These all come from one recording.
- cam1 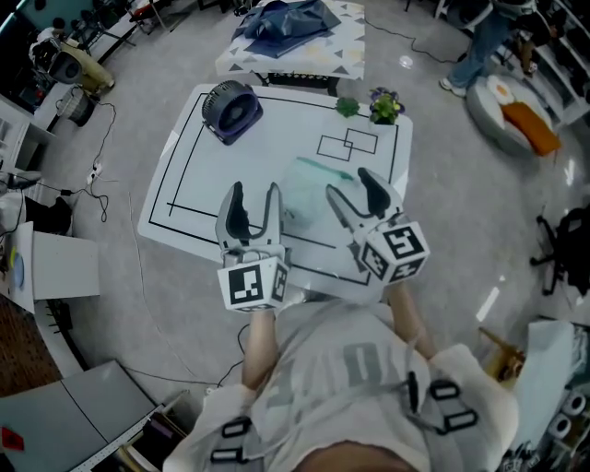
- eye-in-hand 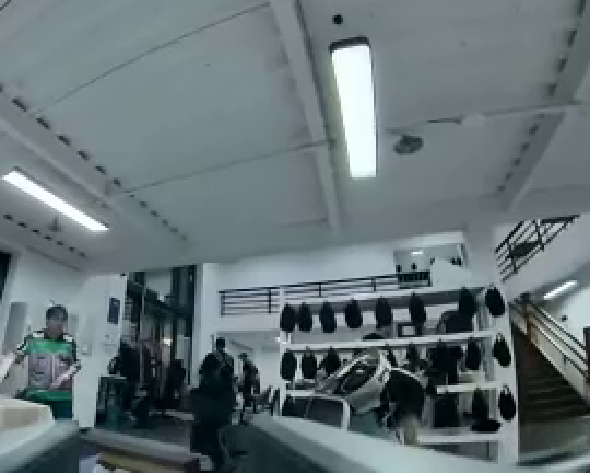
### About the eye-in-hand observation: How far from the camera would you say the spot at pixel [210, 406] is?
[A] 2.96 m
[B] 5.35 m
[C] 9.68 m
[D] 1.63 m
[A] 2.96 m

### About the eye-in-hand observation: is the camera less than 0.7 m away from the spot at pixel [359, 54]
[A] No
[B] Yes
[A] No

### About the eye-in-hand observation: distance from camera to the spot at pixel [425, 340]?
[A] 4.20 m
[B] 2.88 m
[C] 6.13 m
[B] 2.88 m

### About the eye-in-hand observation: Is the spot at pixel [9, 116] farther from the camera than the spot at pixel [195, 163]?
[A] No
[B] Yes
[A] No

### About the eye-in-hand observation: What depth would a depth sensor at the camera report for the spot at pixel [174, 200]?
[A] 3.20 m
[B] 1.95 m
[A] 3.20 m

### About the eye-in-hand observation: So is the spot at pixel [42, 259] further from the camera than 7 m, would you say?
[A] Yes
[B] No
[B] No

